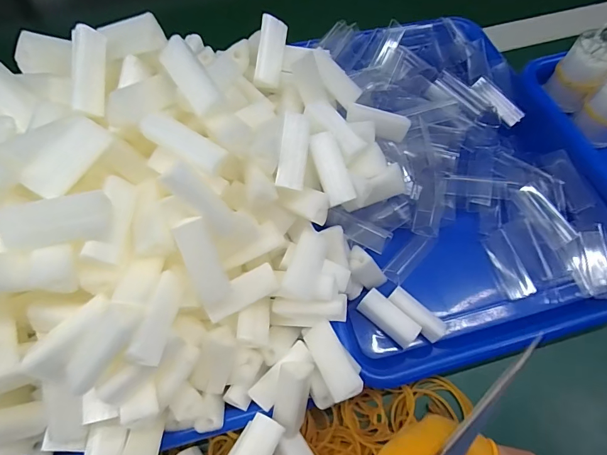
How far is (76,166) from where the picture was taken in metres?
0.193

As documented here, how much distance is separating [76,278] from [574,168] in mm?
379

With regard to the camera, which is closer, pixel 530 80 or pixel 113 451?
pixel 113 451

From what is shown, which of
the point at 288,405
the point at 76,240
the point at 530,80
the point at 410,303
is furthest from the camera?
the point at 530,80

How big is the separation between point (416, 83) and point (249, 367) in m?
0.288

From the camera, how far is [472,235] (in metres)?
0.330

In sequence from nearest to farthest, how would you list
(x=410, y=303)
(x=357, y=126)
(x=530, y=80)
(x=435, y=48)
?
(x=357, y=126), (x=410, y=303), (x=530, y=80), (x=435, y=48)

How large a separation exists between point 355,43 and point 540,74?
179 millimetres

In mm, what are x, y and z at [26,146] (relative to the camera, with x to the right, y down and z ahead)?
(-138, -40, 190)

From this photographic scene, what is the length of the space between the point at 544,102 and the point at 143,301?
37.6 cm

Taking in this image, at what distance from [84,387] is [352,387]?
0.138 meters

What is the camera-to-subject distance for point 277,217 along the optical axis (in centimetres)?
24.3

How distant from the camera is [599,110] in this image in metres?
0.321

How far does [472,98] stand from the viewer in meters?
0.362

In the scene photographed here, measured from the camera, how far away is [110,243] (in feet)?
0.625

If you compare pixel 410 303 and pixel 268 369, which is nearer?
pixel 268 369

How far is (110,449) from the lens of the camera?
207mm

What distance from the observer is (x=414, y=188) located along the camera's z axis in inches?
12.18

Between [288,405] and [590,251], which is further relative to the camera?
[590,251]

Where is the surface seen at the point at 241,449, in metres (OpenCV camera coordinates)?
(-0.035, 0.127, 0.220)

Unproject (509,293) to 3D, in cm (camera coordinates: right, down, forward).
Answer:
(16.5, 5.3, 30.7)

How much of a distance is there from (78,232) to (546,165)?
359 mm

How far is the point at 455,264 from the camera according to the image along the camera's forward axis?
0.334 m
